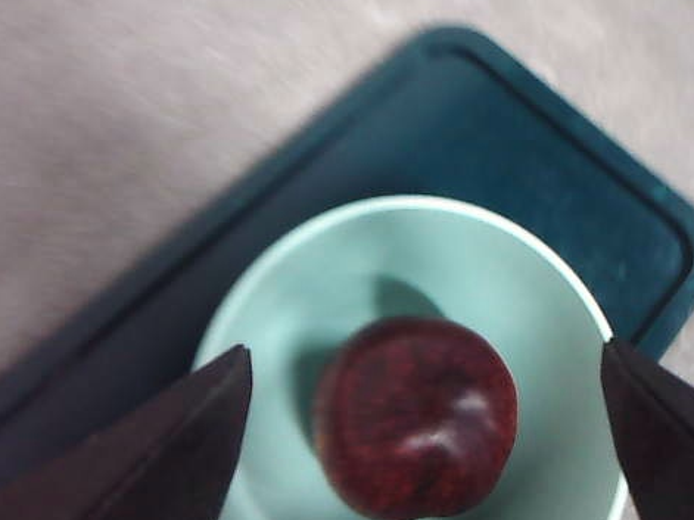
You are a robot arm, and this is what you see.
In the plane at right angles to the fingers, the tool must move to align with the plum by 0.5 centimetres left and 5.1 centimetres down.
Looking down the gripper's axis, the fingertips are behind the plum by 4.7 centimetres.
